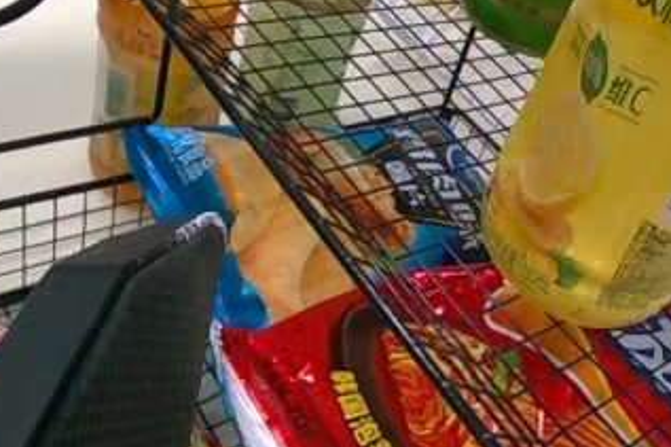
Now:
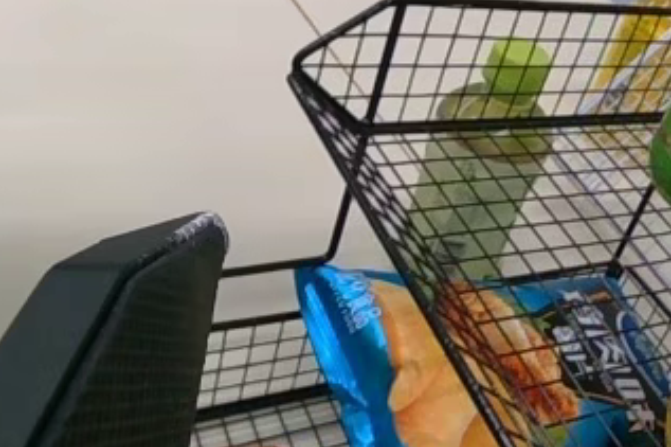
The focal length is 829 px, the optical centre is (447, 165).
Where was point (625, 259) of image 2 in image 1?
[458, 102]
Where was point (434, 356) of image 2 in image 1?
[271, 197]
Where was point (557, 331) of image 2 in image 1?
[389, 165]
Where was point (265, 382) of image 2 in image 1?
hidden
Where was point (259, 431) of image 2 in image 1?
hidden
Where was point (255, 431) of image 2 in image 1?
hidden
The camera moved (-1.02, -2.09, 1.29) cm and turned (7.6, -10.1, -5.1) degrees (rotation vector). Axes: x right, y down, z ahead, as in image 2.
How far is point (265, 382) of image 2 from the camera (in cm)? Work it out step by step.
In image 1: hidden, so can't triangulate
Estimated depth ≈ 40.1 cm
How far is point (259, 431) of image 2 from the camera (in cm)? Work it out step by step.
In image 1: hidden, so can't triangulate
Estimated depth ≈ 38.2 cm
